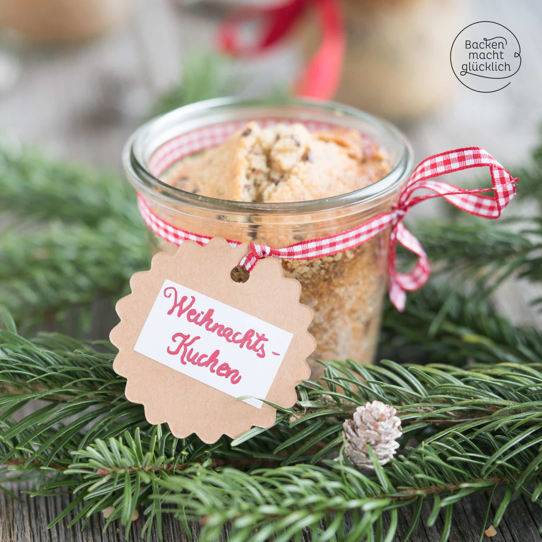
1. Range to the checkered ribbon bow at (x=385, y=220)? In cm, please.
30.9
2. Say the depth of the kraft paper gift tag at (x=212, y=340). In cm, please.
28.2
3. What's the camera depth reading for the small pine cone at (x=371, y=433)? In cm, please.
26.4
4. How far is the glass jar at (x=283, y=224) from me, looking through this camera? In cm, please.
28.8
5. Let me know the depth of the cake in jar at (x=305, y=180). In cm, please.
30.5
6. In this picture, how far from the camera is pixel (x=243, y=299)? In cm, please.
28.3
